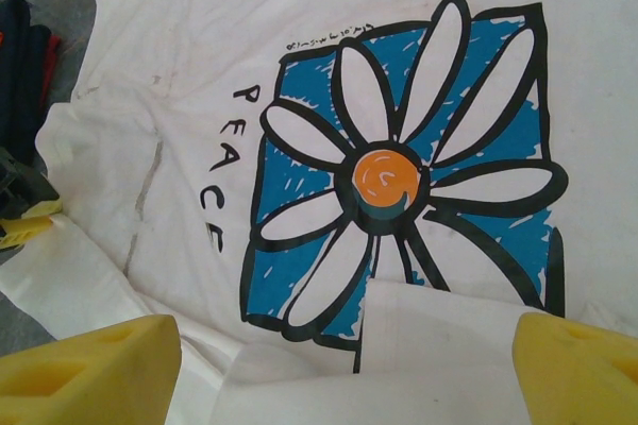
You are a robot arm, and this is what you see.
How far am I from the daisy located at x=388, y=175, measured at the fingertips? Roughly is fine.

roughly 7 inches

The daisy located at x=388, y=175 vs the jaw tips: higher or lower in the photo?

higher

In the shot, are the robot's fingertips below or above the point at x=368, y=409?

above

